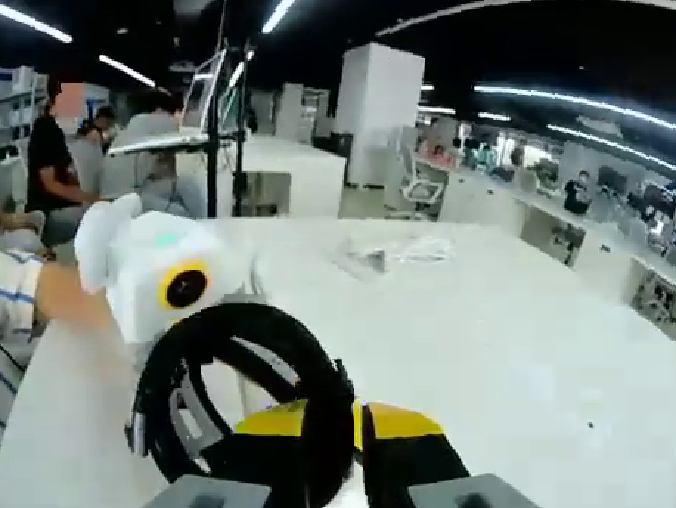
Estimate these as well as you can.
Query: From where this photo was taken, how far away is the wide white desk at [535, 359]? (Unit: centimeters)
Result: It's about 34.6 cm away.
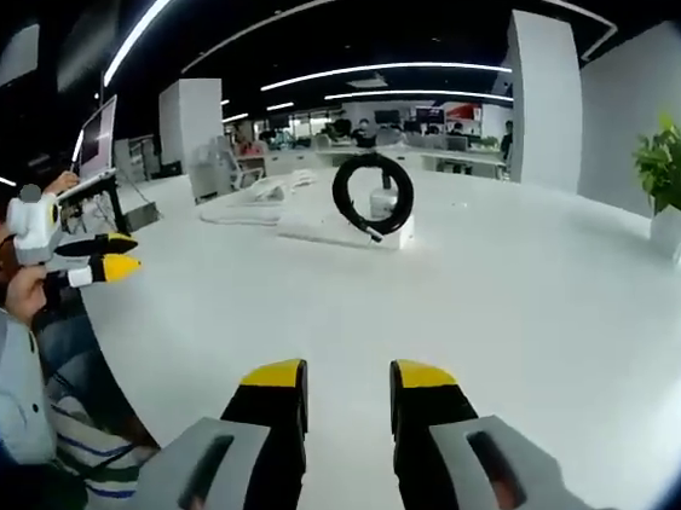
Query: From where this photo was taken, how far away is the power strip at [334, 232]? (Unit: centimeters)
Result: It's about 35.6 cm away.
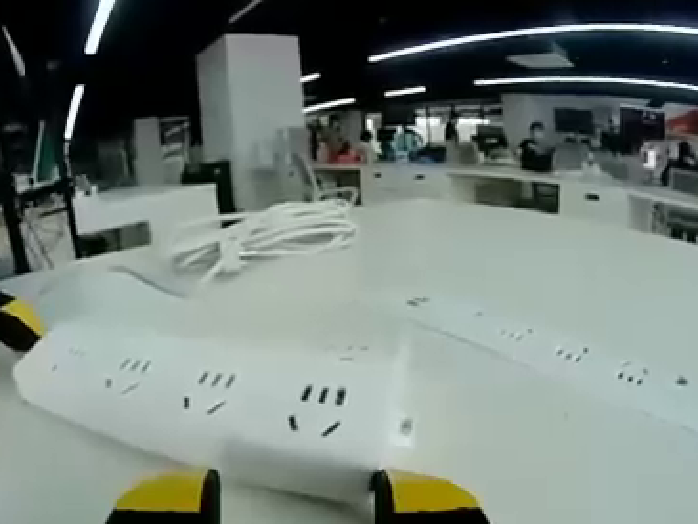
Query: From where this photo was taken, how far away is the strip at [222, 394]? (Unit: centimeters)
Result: It's about 14.4 cm away.
